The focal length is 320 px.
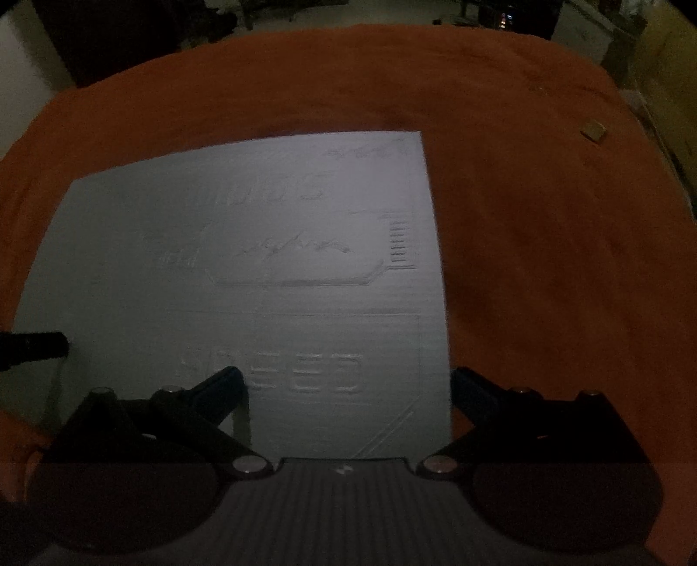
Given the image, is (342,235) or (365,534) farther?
(342,235)

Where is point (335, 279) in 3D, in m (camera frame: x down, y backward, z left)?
(-0.009, -0.144, 0.008)

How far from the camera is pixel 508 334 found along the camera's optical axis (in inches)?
10.11

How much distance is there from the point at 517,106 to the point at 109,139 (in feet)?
2.368

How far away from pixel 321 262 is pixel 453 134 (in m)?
0.315

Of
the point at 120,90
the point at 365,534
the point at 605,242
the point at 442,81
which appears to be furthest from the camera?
the point at 120,90

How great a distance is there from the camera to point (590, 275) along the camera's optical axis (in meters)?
0.273

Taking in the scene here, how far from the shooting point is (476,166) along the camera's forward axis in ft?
1.093

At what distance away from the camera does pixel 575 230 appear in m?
0.294

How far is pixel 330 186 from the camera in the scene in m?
0.166

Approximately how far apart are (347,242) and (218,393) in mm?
88

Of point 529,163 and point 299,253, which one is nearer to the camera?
point 299,253

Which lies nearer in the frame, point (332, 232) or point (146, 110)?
point (332, 232)

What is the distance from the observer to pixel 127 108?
481mm

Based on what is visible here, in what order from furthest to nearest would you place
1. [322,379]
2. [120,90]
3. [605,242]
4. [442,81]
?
[120,90]
[442,81]
[605,242]
[322,379]

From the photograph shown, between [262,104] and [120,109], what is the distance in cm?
40.6

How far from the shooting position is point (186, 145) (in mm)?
395

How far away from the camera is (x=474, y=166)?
333 mm

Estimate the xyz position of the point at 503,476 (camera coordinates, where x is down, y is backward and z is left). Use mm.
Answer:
(34, -51, -29)

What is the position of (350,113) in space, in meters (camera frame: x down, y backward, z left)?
(-0.250, -0.382, 0.002)

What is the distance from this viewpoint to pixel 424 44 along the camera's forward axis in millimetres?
455

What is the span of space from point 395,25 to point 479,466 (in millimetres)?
760

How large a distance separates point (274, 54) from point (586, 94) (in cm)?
60.2
